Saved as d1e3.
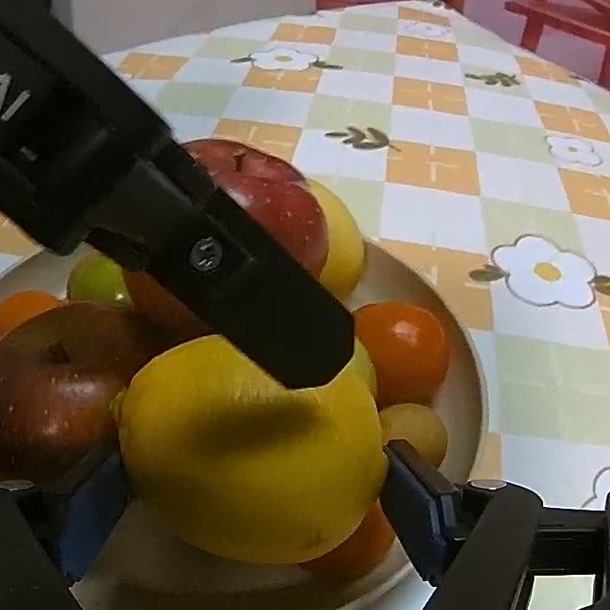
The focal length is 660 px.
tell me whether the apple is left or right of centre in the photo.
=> left
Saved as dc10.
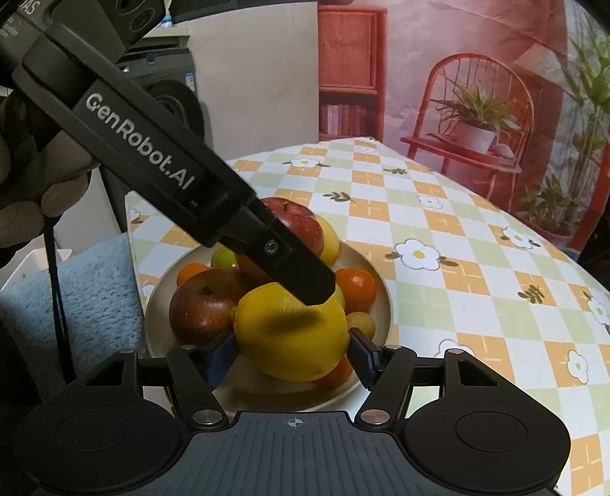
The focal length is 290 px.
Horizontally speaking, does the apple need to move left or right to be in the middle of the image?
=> right
